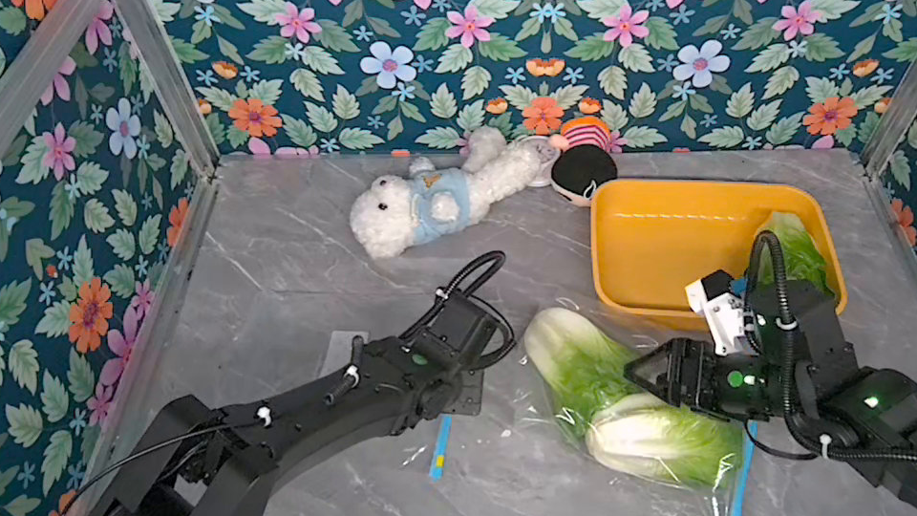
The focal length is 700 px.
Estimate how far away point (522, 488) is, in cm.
87.3
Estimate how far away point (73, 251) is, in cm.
91.8
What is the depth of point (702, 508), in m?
0.806
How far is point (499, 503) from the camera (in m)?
0.862
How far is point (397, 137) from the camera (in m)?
1.227
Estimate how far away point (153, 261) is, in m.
1.109
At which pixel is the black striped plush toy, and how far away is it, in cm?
(584, 159), 113.4 cm
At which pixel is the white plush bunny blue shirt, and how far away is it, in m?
(389, 215), 1.040 m
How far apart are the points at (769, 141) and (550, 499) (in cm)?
74.4
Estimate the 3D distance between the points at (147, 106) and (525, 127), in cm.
60.6
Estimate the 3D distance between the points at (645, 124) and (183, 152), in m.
0.802
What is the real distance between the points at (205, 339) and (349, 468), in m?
0.298
